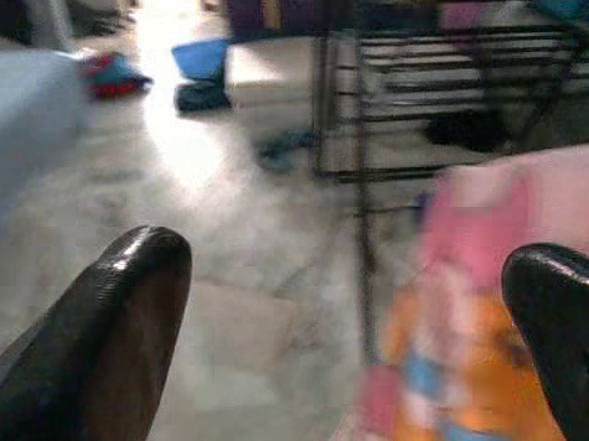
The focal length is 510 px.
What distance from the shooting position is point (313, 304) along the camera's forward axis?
1.096 meters

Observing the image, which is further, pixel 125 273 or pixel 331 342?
pixel 331 342

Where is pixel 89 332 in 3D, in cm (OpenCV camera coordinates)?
(-2.6, 1.4, 6.5)

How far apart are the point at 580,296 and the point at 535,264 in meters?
0.015

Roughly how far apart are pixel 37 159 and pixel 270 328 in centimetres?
78.5

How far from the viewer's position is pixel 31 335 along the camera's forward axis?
6.6cm

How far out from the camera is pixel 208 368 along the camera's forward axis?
0.967 metres

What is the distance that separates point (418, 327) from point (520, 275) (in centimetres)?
26.2

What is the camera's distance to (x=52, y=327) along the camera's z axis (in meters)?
0.066

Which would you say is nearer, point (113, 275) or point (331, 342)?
point (113, 275)

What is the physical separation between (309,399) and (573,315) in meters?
0.887

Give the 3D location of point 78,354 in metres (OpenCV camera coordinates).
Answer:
(-0.026, 0.016, 0.062)

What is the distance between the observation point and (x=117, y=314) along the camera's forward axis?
7.0cm

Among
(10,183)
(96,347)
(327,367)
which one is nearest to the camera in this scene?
(96,347)

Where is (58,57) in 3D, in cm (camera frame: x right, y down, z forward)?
(-16.5, -11.4, 36.3)

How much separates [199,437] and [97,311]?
0.883 m

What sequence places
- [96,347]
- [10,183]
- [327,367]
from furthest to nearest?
[327,367], [10,183], [96,347]

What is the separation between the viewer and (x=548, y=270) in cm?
8.6

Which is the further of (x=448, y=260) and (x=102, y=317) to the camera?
(x=448, y=260)

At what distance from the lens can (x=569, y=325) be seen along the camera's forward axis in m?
0.078

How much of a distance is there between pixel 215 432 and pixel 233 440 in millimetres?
36

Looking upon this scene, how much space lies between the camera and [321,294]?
1121 millimetres

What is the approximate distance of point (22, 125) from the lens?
11.77 inches
